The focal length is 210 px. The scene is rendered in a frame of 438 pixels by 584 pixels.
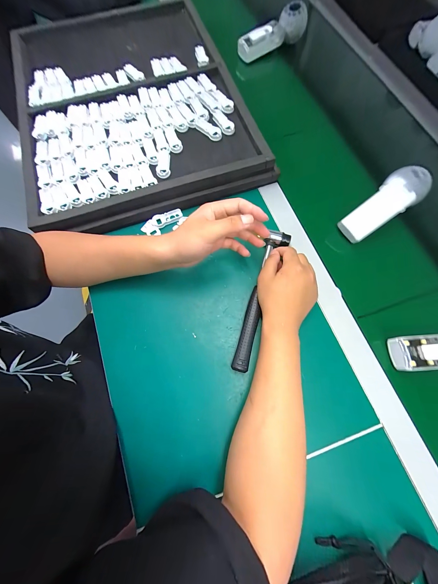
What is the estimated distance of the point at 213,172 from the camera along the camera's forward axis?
37.4cm

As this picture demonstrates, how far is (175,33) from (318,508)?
93.8 cm

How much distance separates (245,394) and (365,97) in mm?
805

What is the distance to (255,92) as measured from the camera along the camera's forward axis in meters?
0.647

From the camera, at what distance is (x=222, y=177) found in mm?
379

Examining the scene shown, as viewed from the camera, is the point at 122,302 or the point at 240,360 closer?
the point at 240,360

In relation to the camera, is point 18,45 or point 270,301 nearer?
point 270,301

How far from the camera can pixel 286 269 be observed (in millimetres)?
301

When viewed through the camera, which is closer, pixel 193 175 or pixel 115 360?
pixel 115 360

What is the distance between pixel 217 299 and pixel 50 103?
1.668ft

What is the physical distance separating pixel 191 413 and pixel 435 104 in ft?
2.707

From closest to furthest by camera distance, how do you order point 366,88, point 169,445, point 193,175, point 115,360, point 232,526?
point 232,526
point 169,445
point 115,360
point 193,175
point 366,88

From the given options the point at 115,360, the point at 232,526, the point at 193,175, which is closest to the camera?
the point at 232,526

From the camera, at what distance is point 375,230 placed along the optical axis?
1.204 feet

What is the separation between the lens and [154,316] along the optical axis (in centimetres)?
34.5

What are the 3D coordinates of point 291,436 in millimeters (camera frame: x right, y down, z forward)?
(82, 164, 236)

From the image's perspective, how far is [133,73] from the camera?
465 mm

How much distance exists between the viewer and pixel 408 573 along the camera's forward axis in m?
0.219

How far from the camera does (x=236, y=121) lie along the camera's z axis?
0.424 metres

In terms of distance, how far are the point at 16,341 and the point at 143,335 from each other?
5.89 inches

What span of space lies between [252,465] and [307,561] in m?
0.136

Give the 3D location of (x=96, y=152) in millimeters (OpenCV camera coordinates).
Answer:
(-226, -256, 399)

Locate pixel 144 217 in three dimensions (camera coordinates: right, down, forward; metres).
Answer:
(-0.135, -0.133, 0.391)
